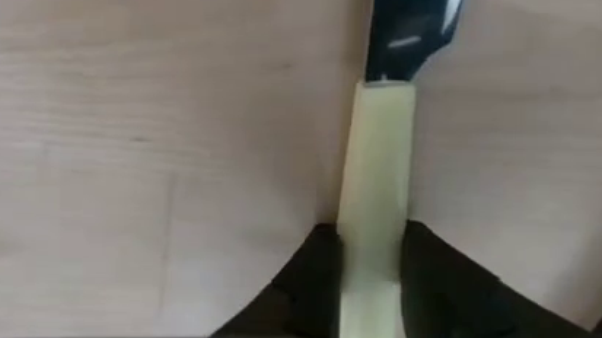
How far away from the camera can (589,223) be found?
101 mm

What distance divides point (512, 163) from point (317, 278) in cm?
4.3

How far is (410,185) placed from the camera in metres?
0.09

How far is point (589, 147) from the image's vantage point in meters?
0.09

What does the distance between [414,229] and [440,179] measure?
0.01 metres

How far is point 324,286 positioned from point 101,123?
0.153 ft

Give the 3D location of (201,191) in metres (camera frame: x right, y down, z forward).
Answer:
(-0.019, 0.004, 0.091)

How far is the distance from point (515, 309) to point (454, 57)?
0.126ft

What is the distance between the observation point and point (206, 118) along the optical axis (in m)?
0.08

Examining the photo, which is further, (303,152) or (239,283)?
(239,283)

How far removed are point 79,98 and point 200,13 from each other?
0.083 ft

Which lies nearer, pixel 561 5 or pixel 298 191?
pixel 561 5

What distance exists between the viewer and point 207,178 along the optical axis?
0.09 m

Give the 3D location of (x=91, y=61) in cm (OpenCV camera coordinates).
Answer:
(-3.3, -1.7, 7.6)

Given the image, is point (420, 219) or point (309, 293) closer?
point (309, 293)

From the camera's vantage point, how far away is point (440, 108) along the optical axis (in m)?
0.08

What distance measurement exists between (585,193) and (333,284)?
0.192 feet

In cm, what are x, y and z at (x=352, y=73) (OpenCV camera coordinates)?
(0.9, -1.6, 7.8)

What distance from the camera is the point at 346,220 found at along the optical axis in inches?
3.62

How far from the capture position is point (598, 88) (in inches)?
3.15

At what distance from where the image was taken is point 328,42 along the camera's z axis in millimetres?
73
